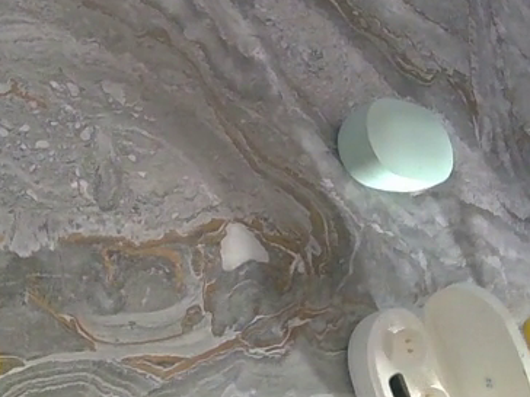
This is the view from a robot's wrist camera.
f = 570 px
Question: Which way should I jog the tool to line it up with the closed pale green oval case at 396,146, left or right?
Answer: right

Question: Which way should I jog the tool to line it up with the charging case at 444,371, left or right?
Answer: right

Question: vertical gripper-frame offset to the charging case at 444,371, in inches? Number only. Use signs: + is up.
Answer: -4.5

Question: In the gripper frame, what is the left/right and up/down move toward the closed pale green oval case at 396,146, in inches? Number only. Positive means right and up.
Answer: [2.1, -1.7]

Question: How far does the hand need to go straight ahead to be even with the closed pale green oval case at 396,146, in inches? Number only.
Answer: 6.3

